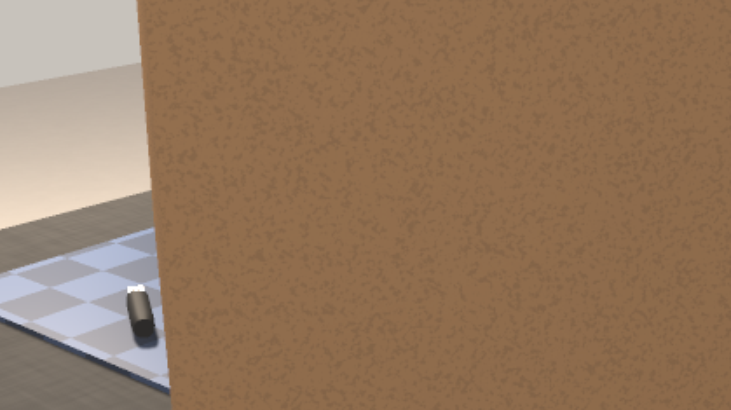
The spot at column 332, row 164 is how far from the camera? In millimetres, please. A rough figure will do. Leave out the unit.
=> 350
Find the distance between the plug at column 140, row 311 and the camera. In millimetres, please. A rough figure will do. Leave out the unit.
=> 596
How far does the spot at column 149, row 344 lie from the point of view of this shot? In millimetres, please. A rough figure will do. Leave out the unit.
=> 588
For this image, determine the depth of the spot at column 140, row 222. In millimetres, please. A rough figure will do. Leave out the unit.
=> 782
Could you estimate how far the spot at column 382, row 384 is from the camera? In millimetres, please. A rough figure will do. Leave out the unit.
=> 371
Has the spot at column 290, row 227 got more than 600 millimeters of space between it and the camera? Yes or no?
=> no
